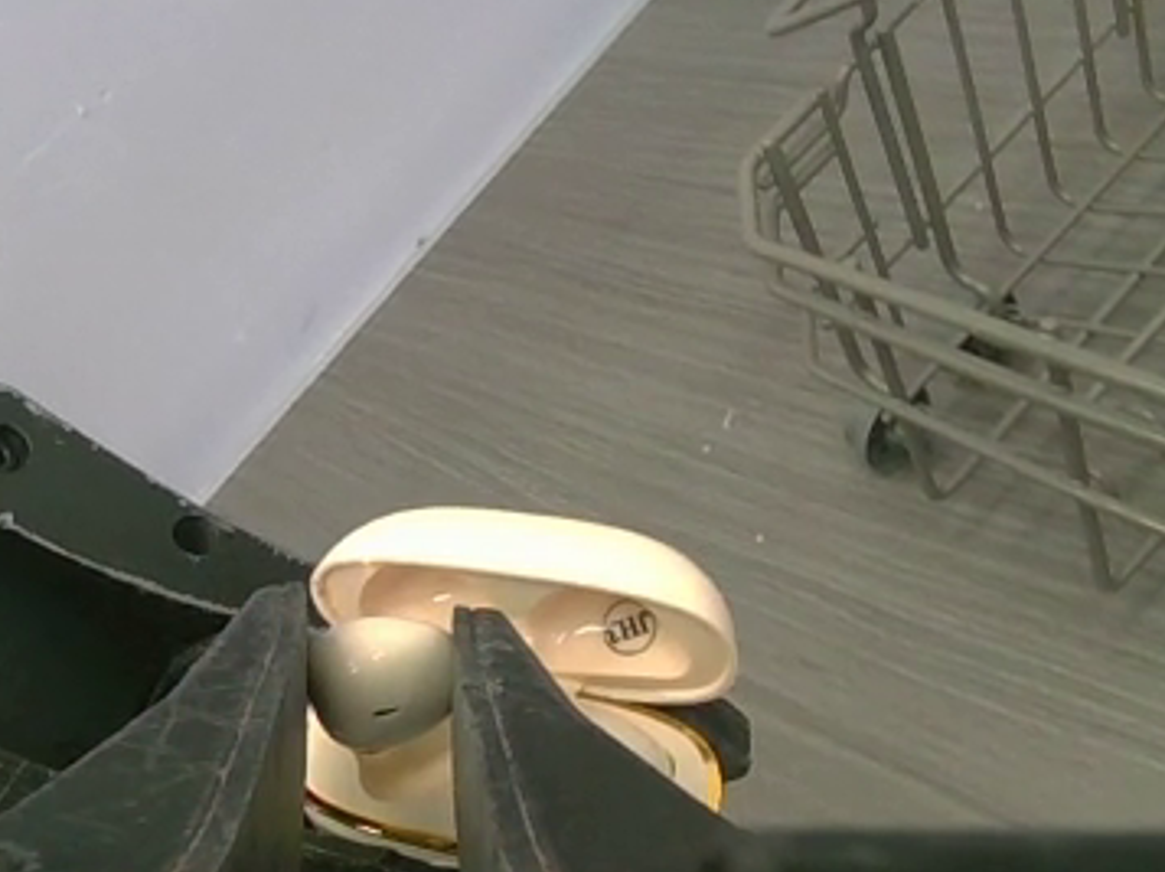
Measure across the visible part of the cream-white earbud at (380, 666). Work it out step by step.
Actual span ≈ 1.5 cm
Endpoints: (380, 618), (380, 752)
Span in the image = 752 - 618 = 134 px
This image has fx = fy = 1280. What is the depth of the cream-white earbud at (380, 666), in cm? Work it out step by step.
Depth = focal length × actual span / span in the image = 1280 × 1.5 / 134 = 14.3 cm
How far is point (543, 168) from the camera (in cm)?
71.8
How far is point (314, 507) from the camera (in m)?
0.635
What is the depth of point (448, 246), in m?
0.715
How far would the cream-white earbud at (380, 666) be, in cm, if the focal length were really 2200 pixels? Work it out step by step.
Depth = focal length × actual span / span in the image = 2200 × 1.5 / 134 = 24.6 cm
